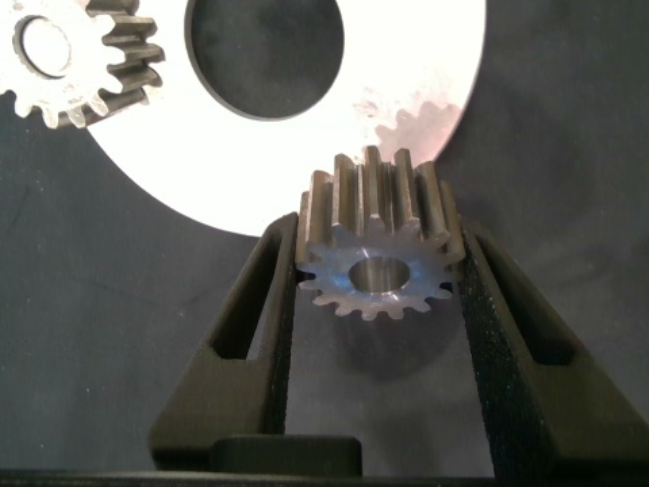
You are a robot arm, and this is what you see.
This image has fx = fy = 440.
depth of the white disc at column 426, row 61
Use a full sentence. From where the picture was taken, the white disc at column 426, row 61 is about 143 millimeters away.
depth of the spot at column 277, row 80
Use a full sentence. From where the picture was taken, the spot at column 277, row 80 is about 150 millimeters away.
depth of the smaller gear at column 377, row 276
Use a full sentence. From where the picture was taken, the smaller gear at column 377, row 276 is about 114 millimeters away.
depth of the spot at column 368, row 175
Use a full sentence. From where the picture was taken, the spot at column 368, row 175 is about 106 millimeters away.
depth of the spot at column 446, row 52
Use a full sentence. From where the picture was taken, the spot at column 446, row 52 is about 141 millimeters away.
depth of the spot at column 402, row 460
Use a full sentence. From where the picture was taken, the spot at column 402, row 460 is about 237 millimeters away.
